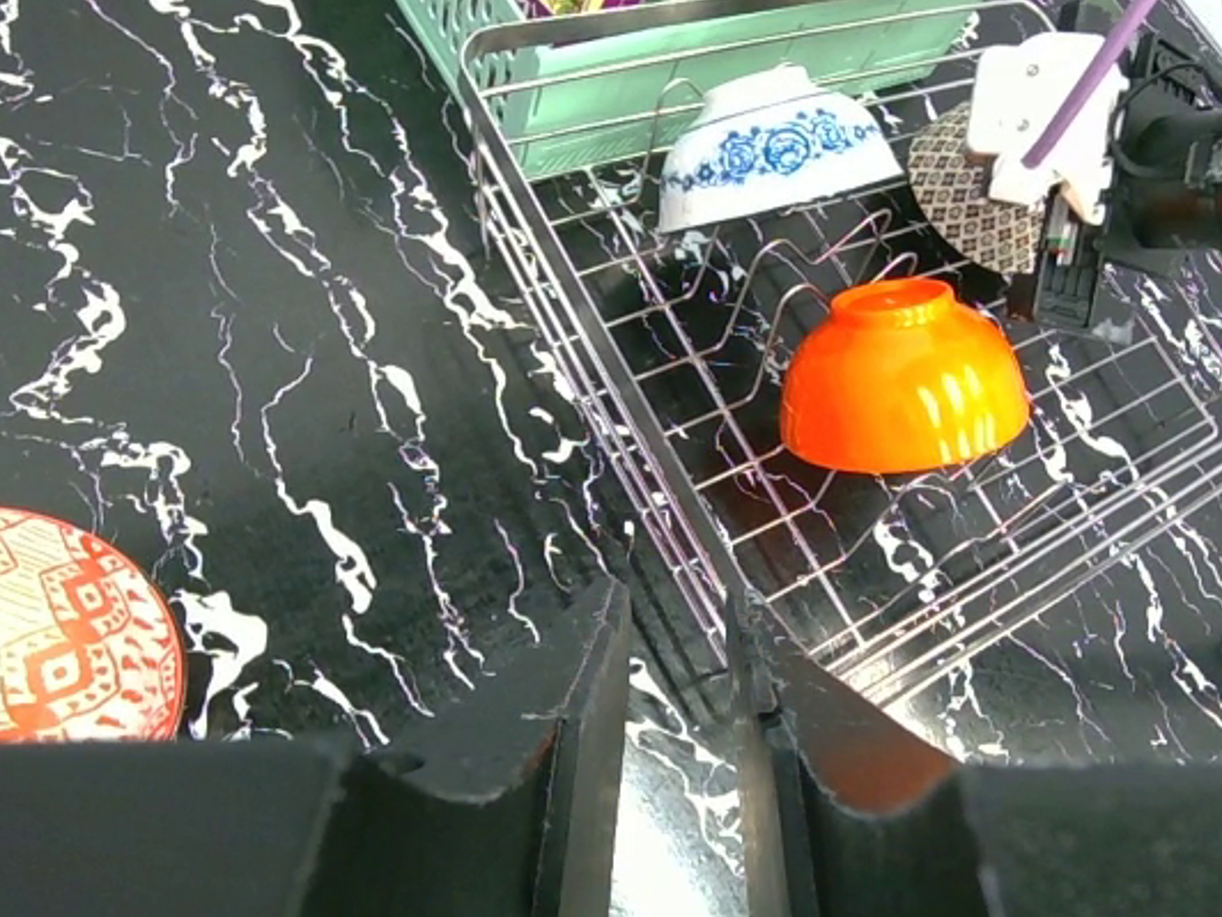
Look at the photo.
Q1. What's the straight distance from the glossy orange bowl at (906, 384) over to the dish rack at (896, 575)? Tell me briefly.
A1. About 127 mm.

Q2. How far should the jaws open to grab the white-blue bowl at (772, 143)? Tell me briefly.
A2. 91 mm, roughly.

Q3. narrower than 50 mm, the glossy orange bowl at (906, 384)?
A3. nope

